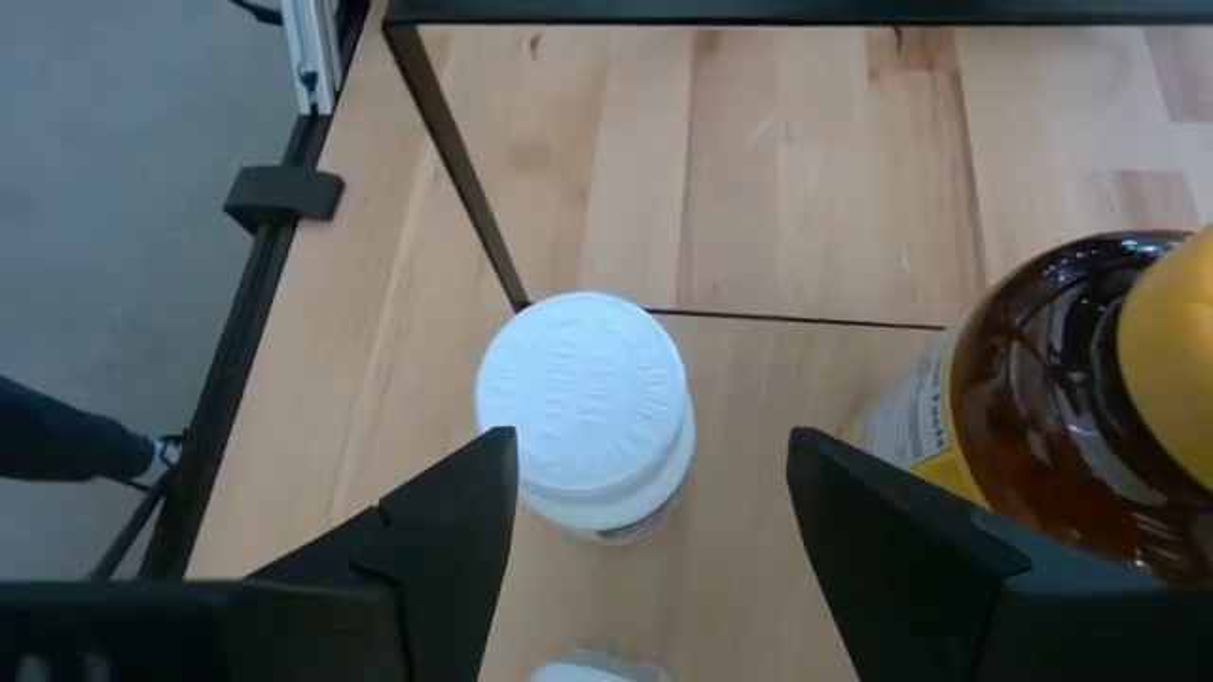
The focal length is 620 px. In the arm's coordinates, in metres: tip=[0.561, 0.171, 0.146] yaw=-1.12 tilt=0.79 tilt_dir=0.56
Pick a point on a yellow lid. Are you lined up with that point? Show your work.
Yellow lid: pixel (1179, 357)
Spot straight below the gripper: (664, 470)
Gap right in the picture: about 0.068 m
Gap up in the picture: about 0.004 m
Picture right, in the arm's axes = (cos(yaw), sin(yaw)) = (cos(-1.12), sin(-1.12)) = (0.436, -0.900)
Picture up, in the arm's axes = (-sin(yaw), cos(yaw)) = (0.900, 0.436)
Move = gap right * picture right + gap up * picture up = 0.068 * (0.436, -0.900) + 0.004 * (0.900, 0.436) = (0.033, -0.059) m
New position = tip + move = (0.561, 0.171) + (0.033, -0.059) = (0.594, 0.112) m
Distance to move = sqrt(0.033^2 + (-0.059)^2) = 0.068 m
Lined up (within 0.02 m)? 0.068 >= 0.02, so no
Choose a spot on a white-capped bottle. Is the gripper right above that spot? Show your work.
White-capped bottle: pixel (582, 406)
Spot straight below the gripper: (664, 470)
Gap right in the picture: about -0.016 m
Gap up in the picture: about 0.012 m
Picture right, in the arm's axes = (cos(yaw), sin(yaw)) = (cos(-1.12), sin(-1.12)) = (0.436, -0.900)
Picture up, in the arm's axes = (-sin(yaw), cos(yaw)) = (0.900, 0.436)
Move = gap right * picture right + gap up * picture up = -0.016 * (0.436, -0.900) + 0.012 * (0.900, 0.436) = (0.004, 0.020) m
New position = tip + move = (0.561, 0.171) + (0.004, 0.020) = (0.565, 0.191) m
Distance to move = sqrt(0.004^2 + 0.020^2) = 0.02040 m
Lined up (within 0.02 m)? 0.02040 >= 0.02, so no
